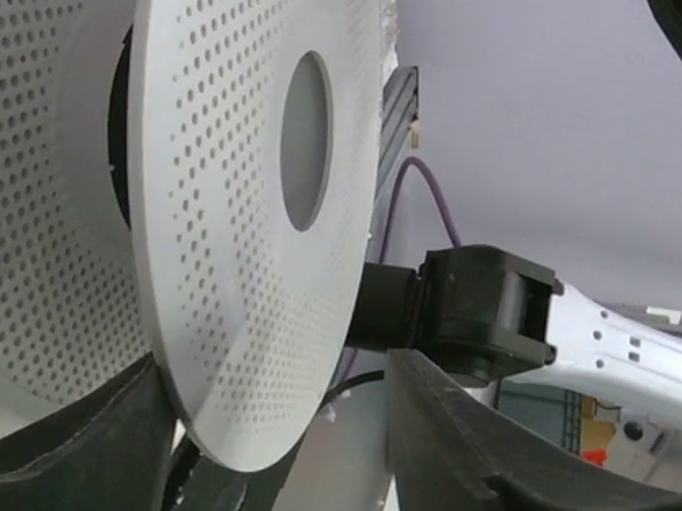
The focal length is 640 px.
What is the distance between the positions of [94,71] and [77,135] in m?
0.02

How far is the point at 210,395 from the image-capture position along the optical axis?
0.15 m

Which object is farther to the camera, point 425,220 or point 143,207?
point 425,220

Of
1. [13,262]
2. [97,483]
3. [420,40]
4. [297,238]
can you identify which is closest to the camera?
[97,483]

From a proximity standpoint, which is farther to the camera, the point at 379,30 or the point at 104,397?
the point at 379,30

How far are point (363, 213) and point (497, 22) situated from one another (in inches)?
16.33

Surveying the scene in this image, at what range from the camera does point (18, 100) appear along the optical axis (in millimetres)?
171

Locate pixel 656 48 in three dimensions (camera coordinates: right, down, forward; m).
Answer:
(0.283, -0.186, 0.593)

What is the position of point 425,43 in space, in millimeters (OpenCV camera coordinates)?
(83, -208, 645)

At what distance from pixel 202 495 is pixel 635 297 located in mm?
615

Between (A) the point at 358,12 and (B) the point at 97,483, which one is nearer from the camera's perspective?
(B) the point at 97,483

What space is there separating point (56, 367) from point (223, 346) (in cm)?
7.7

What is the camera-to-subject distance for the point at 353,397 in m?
0.61

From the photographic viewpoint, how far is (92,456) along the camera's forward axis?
0.09 metres

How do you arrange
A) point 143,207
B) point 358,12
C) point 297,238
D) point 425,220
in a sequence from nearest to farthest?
point 143,207 → point 297,238 → point 358,12 → point 425,220

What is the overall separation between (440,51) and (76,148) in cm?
51.6

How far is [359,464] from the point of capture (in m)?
0.69

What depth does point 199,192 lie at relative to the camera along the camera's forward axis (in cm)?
13.1

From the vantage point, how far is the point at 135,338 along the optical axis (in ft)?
0.78

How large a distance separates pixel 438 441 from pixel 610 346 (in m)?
0.36

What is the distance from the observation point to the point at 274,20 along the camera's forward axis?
160mm

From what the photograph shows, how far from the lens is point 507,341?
1.276ft

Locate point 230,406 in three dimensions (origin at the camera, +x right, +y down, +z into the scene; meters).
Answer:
(-0.028, 0.038, 0.159)
